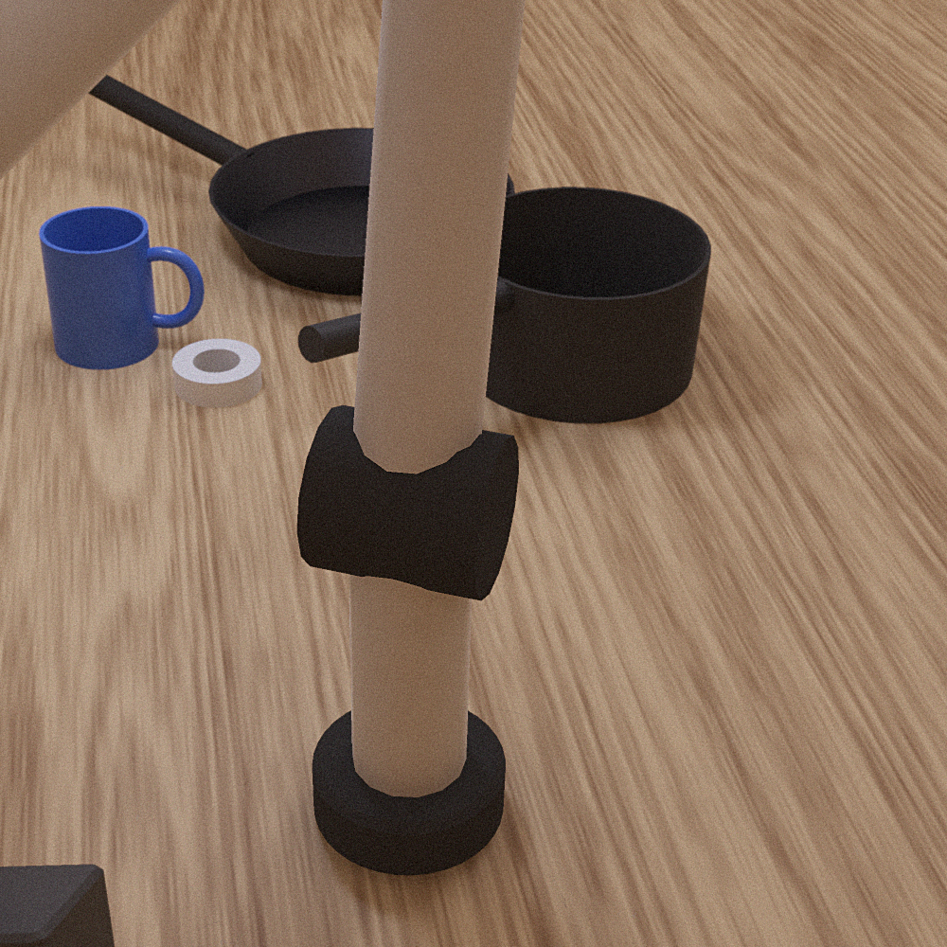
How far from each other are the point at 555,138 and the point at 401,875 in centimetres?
87.9

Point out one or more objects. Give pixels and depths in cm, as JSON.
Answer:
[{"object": "mug", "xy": [108, 287], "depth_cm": 107.8}]

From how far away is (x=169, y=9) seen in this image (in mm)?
437

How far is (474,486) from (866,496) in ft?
1.466

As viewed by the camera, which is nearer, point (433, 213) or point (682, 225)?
point (433, 213)

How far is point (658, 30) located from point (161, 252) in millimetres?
812

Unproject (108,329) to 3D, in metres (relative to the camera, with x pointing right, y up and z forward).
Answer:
(-0.249, 0.098, 1.095)

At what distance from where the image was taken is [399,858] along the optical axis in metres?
0.737

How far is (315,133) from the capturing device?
4.433 ft

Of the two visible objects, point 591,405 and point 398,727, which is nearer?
point 398,727

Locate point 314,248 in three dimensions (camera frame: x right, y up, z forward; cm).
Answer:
(-12.5, 17.7, 126.4)

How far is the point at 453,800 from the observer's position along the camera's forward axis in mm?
740

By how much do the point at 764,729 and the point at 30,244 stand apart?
72.9 cm

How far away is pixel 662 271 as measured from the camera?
115.7 centimetres

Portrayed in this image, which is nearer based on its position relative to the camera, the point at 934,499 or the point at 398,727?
the point at 398,727

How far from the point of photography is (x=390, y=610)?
67.9 centimetres

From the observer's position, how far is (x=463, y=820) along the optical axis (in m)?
0.735

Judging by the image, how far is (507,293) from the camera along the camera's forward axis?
1.029m
